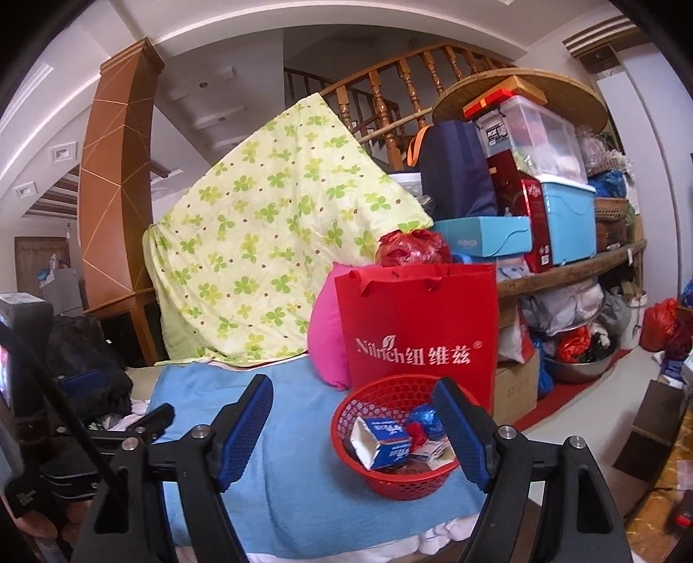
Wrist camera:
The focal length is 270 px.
How distant is the surface at (x=167, y=495) from the surface at (x=415, y=494)?
Answer: 50.0 cm
Which is closest to the camera between the surface at (x=182, y=150) and the surface at (x=260, y=172)?
Answer: The surface at (x=260, y=172)
Guess how far the surface at (x=405, y=478) is from the lens.
Answer: 27.8 cm
Say the depth of the surface at (x=415, y=146).
Answer: 73.0 cm
